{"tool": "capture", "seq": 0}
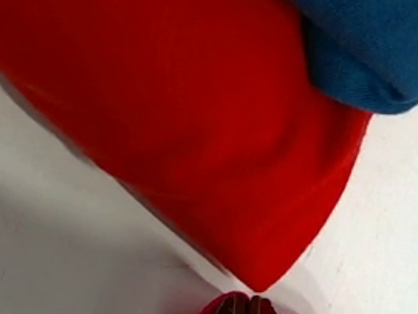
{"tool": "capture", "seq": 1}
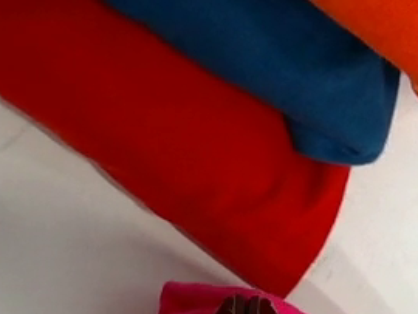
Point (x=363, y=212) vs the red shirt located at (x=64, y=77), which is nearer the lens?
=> The red shirt located at (x=64, y=77)
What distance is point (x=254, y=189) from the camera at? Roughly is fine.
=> 200 mm
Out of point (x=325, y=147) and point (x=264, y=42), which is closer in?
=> Point (x=264, y=42)
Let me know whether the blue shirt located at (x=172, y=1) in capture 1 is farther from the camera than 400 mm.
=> Nope
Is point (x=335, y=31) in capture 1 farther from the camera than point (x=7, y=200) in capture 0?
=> Yep
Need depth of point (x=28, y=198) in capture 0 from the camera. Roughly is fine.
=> 131 mm
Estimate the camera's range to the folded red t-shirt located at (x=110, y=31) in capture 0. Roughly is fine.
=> 109 mm
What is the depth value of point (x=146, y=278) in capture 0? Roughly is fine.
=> 152 mm
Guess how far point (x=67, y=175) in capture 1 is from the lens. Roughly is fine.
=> 201 mm
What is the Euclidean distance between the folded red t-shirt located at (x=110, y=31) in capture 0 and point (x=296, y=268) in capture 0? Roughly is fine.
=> 110 mm
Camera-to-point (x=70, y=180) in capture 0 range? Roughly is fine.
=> 138 mm
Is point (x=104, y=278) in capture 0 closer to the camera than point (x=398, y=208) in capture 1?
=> Yep
